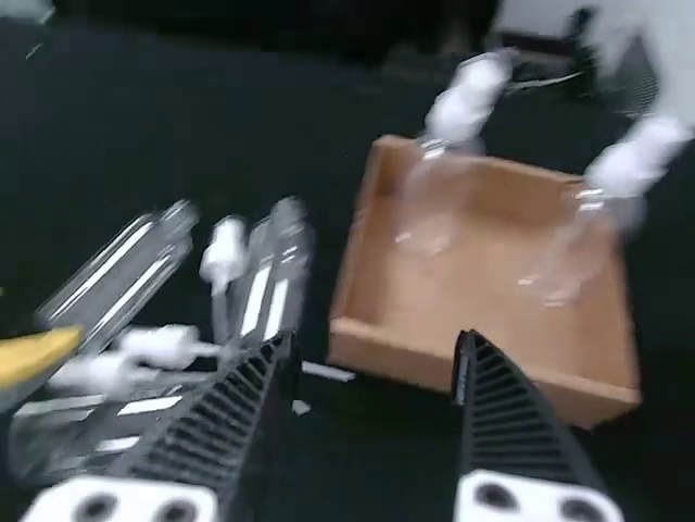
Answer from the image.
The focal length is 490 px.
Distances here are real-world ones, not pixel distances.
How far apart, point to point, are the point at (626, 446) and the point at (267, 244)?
9.9 inches
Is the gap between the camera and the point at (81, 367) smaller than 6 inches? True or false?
false
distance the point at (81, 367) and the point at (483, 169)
11.2 inches
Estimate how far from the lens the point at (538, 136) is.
16.7 inches
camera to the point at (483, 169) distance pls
13.5 inches
